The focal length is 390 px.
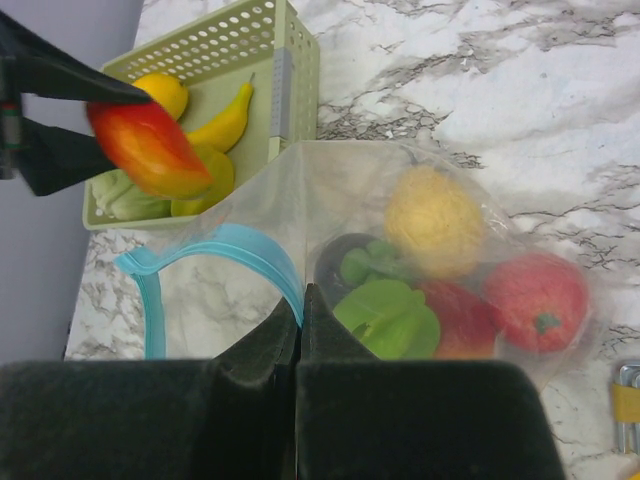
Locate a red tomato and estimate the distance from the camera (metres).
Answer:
(534, 300), 0.254 metres

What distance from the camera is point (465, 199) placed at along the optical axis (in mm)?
313

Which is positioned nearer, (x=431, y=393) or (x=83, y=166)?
(x=431, y=393)

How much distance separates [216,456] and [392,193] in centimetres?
31.7

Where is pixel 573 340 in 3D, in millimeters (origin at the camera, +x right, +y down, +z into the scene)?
(163, 64, 252)

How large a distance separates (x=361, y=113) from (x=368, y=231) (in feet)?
0.423

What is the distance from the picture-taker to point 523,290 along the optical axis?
0.857 feet

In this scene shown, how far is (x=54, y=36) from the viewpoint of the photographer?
22.10 inches

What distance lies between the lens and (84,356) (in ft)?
1.903

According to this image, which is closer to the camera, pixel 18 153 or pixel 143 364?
pixel 143 364

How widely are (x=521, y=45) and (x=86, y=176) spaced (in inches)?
14.02

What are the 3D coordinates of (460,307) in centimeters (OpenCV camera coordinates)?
(9.7, 4.6, 27.5)

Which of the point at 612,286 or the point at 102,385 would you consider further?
the point at 612,286

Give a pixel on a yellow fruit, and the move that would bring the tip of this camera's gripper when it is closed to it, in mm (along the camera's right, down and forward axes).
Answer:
[433,220], offset (93, -37, 158)

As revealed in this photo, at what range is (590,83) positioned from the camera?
28.7 centimetres

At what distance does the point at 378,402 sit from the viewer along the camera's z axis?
32 millimetres

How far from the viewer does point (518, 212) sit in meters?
0.302

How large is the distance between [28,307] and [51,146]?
17.41 inches

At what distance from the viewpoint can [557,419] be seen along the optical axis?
274mm
